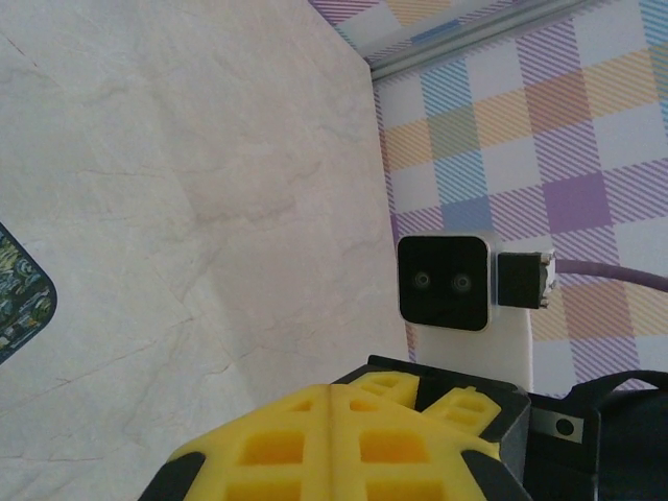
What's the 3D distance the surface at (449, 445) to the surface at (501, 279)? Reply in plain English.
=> Around 12.3 centimeters, point to point.
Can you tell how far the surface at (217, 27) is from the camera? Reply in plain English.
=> 39.5 centimeters from the camera.
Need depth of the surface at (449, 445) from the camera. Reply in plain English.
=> Around 6.4 centimeters.
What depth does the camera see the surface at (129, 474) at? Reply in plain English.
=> 25.2 centimeters, roughly.
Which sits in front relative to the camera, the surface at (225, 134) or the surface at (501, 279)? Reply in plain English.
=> The surface at (501, 279) is nearer.
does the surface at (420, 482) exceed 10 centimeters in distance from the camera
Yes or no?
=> no
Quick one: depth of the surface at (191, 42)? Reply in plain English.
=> I'd say 35.9 centimeters.
